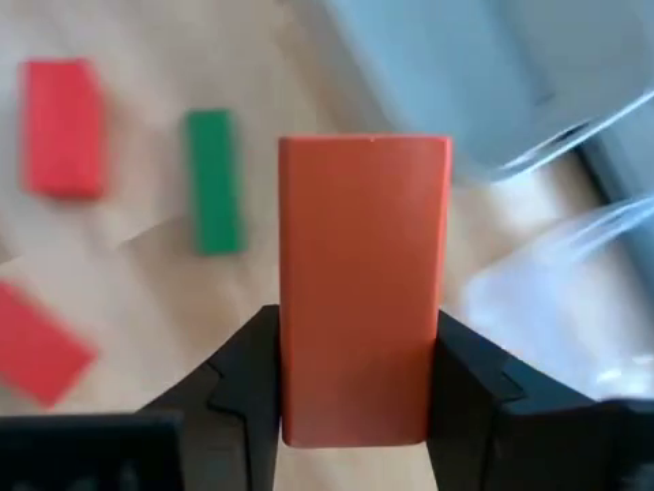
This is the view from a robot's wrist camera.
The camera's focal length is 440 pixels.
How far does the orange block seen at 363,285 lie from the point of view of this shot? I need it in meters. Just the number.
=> 0.078
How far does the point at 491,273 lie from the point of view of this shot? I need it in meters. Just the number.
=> 0.290
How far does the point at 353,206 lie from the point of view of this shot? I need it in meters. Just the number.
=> 0.075
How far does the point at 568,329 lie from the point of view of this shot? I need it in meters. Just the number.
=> 0.301
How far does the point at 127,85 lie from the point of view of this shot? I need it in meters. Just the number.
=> 0.234
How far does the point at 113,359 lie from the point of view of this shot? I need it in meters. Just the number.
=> 0.222
